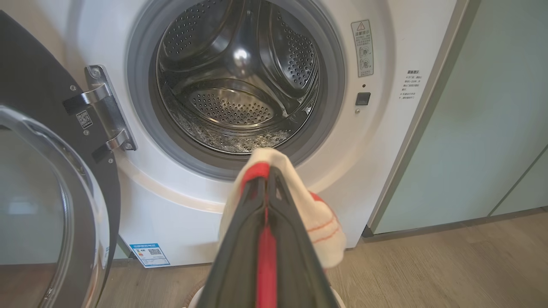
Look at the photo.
Can you tell how far point (400, 221) is from the camera (m)? Answer: around 0.580 m
Quick check: how far is point (409, 80) from the washing machine @ (171, 222) (m)? Answer: around 0.538 m
Depth of point (206, 204) from the viewer (m)? Answer: around 0.457 m
